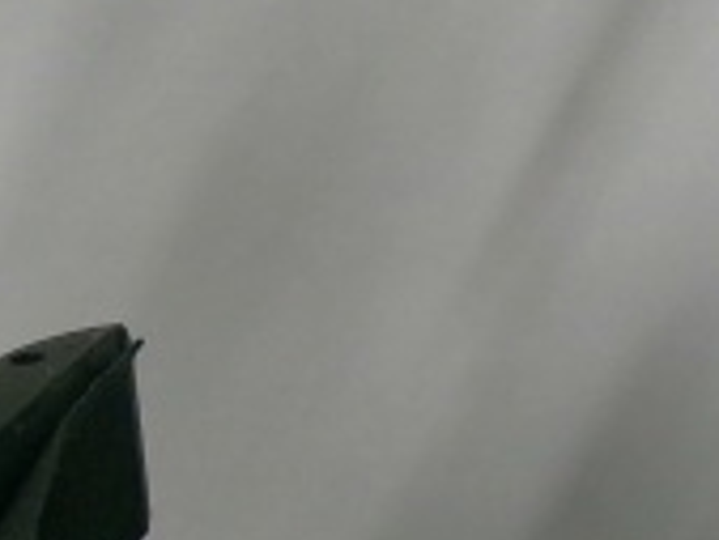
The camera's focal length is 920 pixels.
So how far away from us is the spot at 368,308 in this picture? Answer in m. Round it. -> Roughly 0.16 m from the viewpoint.
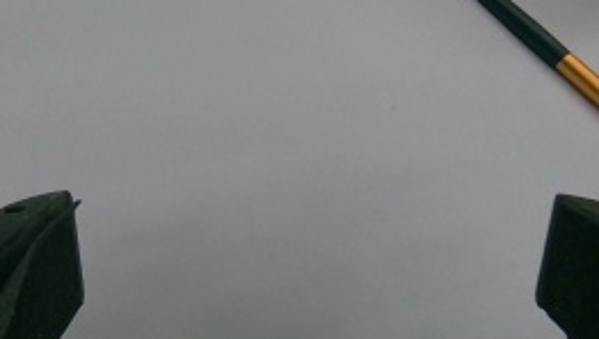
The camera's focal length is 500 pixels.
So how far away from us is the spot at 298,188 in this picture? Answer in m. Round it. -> Roughly 0.16 m from the viewpoint.
